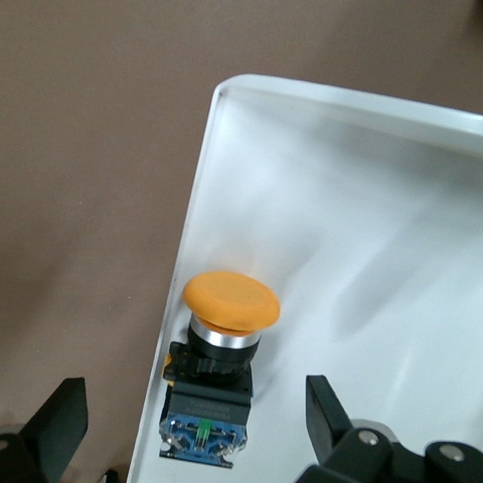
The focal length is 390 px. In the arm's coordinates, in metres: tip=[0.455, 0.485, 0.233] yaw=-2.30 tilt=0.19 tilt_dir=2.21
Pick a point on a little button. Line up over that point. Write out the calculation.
Little button: at (217, 361)
Going straight down, the gripper lands at: (196, 384)
Offset right in the picture ≈ 0.010 m
Offset up in the picture ≈ 0.016 m
Picture right, in the arm's axes = (cos(yaw), sin(yaw)) = (cos(-2.30), sin(-2.30)) = (-0.666, -0.746)
Picture up, in the arm's axes = (-sin(yaw), cos(yaw)) = (0.746, -0.666)
Move = offset right · picture right + offset up · picture up = 0.010 · (-0.666, -0.746) + 0.016 · (0.746, -0.666) = (0.005, -0.018) m
Goal = tip + move = (0.455, 0.485) + (0.005, -0.018) = (0.460, 0.467) m
Length of the move = √(0.005² + (-0.018)²) = 0.019 m
Lined up to begin with (within 0.02 m)? 0.019 < 0.02, so yes
